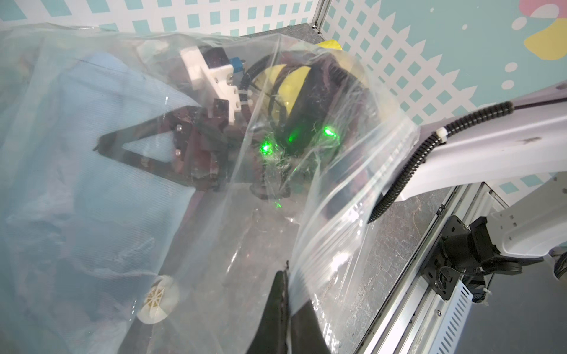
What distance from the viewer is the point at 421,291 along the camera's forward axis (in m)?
0.401

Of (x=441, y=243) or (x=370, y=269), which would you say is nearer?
(x=370, y=269)

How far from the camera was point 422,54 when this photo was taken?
0.581 m

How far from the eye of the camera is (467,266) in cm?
40.5

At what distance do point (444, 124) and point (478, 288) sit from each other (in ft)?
1.565

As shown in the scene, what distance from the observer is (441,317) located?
38.5 cm

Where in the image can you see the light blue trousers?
(91, 199)

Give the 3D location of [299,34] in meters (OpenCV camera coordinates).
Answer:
(0.047, -0.444, 0.682)

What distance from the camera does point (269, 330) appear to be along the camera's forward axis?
0.203 feet

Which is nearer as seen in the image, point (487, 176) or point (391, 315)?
point (487, 176)

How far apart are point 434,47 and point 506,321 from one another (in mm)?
642

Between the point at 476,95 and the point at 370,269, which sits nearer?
the point at 370,269

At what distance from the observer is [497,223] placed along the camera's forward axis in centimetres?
34.4

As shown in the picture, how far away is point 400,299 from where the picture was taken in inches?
15.06

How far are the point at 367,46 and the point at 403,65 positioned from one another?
141 mm

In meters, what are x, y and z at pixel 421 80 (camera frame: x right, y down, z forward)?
(0.419, -0.266, 0.610)

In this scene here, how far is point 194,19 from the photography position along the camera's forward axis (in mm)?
500

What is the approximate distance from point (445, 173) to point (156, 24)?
61.4 cm
